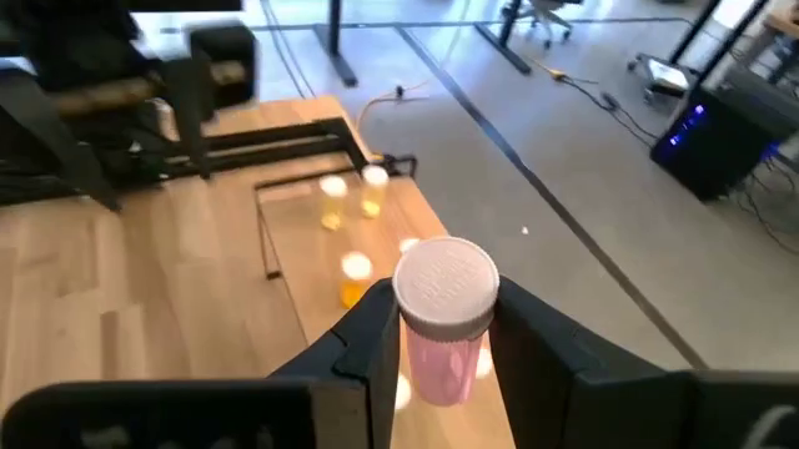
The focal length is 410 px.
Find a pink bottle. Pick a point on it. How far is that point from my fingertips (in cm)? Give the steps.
Where the fingertips would meet: pixel (446, 293), depth: about 10.9 cm
Pink bottle: pixel (445, 281), depth: about 9.6 cm
Forward = object depth - fingertip depth = 9.6 - 10.9 = -1.3 cm
Right of the fingertips: about -0.2 cm
Down from the fingertips: about -0.5 cm
Distance = sqrt(forward^2 + right^2 + down^2) = sqrt((-1.3)^2 + (-0.2)^2 + (-0.5)^2) = 1.4 cm
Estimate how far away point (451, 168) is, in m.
2.101
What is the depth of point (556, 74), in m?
3.000
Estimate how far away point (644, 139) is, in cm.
268.2
